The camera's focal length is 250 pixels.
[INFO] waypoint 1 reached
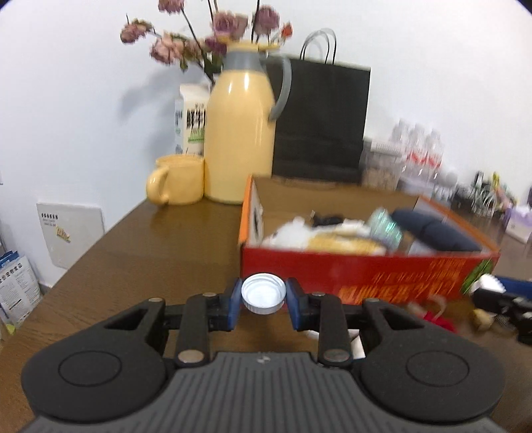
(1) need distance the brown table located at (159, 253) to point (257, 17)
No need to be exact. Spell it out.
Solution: nineteen inches
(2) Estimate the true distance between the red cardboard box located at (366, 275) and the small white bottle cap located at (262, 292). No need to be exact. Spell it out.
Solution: four inches
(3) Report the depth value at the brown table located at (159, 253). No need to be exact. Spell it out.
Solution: twelve inches
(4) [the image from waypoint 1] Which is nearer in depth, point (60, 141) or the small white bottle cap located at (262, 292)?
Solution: the small white bottle cap located at (262, 292)
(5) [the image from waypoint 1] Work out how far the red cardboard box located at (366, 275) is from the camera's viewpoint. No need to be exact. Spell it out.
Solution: eight inches
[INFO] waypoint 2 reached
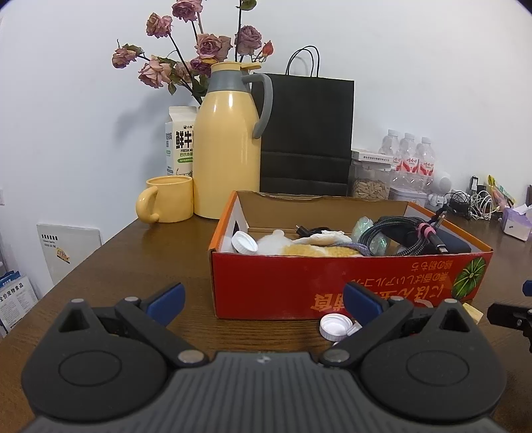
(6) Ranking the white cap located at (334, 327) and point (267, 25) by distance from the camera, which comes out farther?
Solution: point (267, 25)
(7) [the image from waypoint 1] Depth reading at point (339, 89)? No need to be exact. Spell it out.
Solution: twenty inches
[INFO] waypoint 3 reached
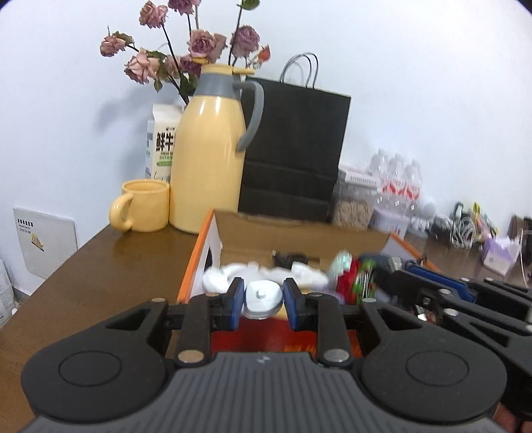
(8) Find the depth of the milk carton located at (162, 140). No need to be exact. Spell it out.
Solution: nineteen inches
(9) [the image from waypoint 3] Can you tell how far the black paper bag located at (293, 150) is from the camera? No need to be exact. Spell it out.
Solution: twenty-two inches
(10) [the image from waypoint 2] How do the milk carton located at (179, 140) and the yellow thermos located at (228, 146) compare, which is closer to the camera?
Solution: the yellow thermos
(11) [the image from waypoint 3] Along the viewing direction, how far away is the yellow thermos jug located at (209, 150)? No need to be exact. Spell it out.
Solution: sixteen inches
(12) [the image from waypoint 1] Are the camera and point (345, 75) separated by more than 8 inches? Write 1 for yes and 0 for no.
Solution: 1
